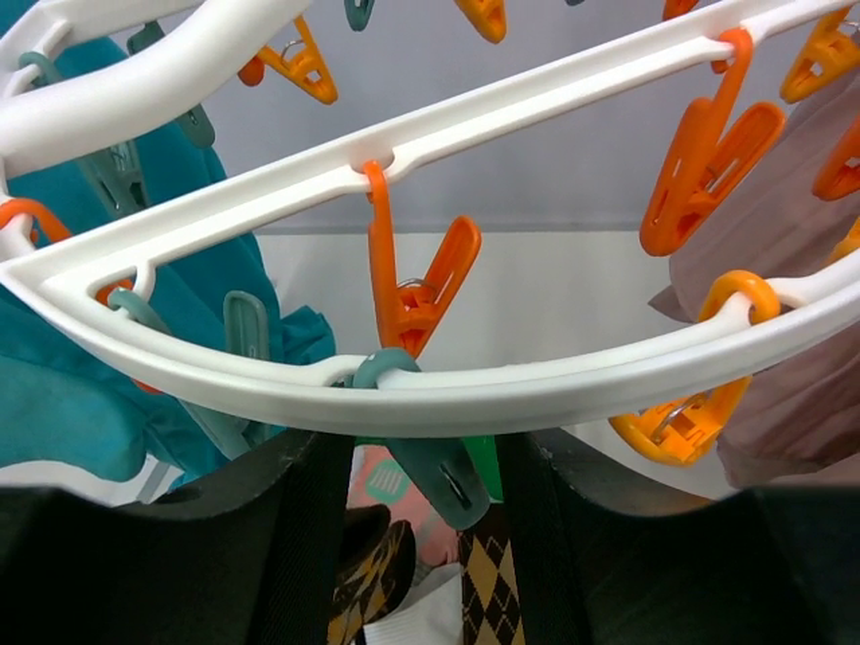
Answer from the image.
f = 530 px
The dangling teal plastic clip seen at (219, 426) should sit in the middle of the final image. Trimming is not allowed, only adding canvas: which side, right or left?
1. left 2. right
1. left
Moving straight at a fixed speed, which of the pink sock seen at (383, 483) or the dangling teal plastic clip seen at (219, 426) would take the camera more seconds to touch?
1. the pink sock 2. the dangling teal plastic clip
1. the pink sock
